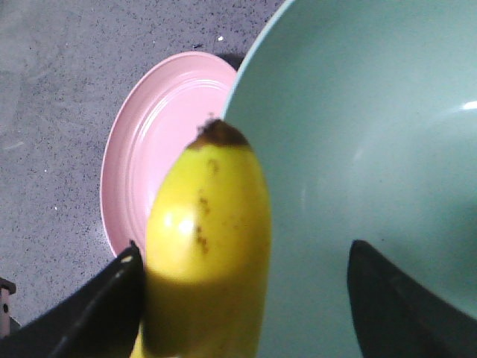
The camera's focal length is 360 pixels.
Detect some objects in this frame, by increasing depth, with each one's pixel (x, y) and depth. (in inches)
teal bowl: [360, 118], 8.2 in
pink plate: [164, 112], 14.1 in

